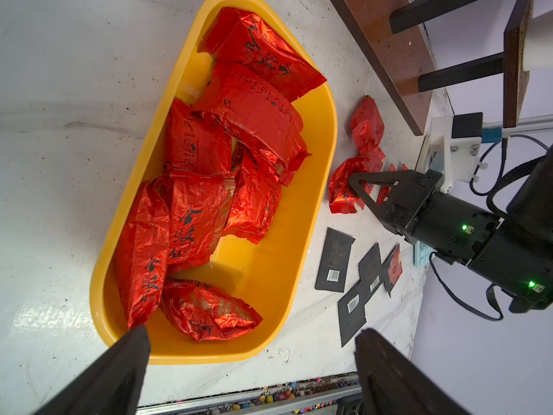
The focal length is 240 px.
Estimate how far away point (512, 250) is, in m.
0.210
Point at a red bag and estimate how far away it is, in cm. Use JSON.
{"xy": [241, 40], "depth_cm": 18.4}
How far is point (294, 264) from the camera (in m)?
0.228
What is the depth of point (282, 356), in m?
0.321
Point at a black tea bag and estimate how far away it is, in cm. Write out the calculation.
Location: (332, 271)
Opposite edges: (329, 290), (340, 232)
Span in pixels = sqrt((340 - 329)^2 + (290 - 232)^2) = 59 px
True span ≈ 8.8 cm
Depth = focal length * true span / span in pixels = 240 * 8.8 / 59 = 35.8 cm
